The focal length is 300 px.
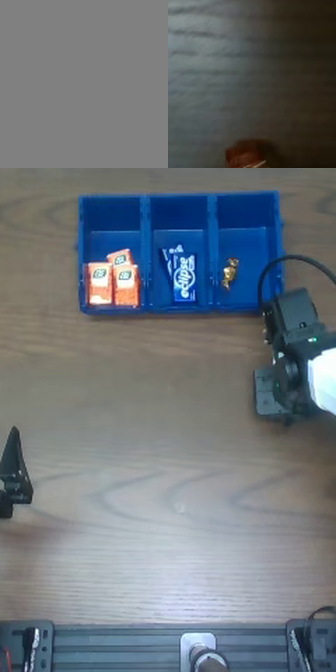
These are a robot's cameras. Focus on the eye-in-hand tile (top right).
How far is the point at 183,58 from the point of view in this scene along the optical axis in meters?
0.091

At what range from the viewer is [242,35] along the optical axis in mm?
88

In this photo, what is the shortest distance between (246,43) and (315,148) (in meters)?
0.039

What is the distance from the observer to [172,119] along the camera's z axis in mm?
94

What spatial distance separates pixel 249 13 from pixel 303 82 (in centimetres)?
2.5

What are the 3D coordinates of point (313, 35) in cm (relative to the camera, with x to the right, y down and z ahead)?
(1.8, -1.4, 8.6)

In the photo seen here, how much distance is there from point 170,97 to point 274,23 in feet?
0.126

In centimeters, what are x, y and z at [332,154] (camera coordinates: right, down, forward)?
(2.6, 2.3, 9.1)

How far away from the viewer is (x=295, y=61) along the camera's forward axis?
0.088m

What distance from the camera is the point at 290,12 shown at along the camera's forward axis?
86 millimetres

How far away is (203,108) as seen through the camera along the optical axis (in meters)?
0.093

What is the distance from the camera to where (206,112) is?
0.093 meters

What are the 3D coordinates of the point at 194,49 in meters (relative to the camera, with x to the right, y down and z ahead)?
(-0.016, -0.010, 0.090)

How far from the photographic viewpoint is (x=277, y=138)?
0.092 meters

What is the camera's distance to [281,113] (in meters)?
0.090

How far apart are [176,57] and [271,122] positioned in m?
0.034
